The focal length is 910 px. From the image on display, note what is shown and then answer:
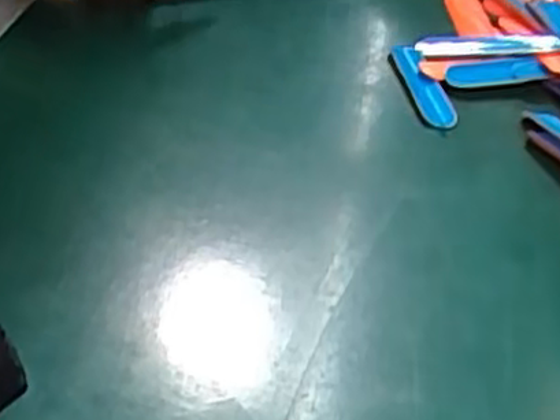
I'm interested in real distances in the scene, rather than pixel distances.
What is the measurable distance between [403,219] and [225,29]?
12.9 cm

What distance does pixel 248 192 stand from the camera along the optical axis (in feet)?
1.039

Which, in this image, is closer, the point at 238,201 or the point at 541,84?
the point at 238,201

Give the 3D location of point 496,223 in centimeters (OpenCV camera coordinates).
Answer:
(7.3, 0.4, 32.4)

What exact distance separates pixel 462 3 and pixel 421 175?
0.472 ft

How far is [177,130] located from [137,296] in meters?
0.090

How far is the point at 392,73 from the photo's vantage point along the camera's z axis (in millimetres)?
396

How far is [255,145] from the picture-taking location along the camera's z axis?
0.341m

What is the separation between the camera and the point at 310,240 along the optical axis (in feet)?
0.978

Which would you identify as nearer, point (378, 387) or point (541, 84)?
point (378, 387)

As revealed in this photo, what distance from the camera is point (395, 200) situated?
1.071 ft

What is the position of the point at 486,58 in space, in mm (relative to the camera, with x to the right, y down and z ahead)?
(88, -66, 401)

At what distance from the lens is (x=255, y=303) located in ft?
0.896

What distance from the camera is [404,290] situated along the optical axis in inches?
11.61

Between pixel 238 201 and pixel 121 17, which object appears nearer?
pixel 238 201

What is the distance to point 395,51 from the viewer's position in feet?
1.310

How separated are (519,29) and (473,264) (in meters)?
0.161

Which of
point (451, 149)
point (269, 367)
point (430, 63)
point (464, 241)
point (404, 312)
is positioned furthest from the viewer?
point (430, 63)

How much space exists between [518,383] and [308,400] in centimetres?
6.4

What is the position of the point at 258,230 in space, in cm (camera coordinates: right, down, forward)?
(-0.7, 0.7, 30.3)

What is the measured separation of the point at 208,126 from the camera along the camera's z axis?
34.6cm

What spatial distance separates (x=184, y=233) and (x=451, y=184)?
0.103 meters

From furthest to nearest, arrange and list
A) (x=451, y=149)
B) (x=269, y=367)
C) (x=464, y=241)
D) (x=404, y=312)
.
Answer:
(x=451, y=149) → (x=464, y=241) → (x=404, y=312) → (x=269, y=367)
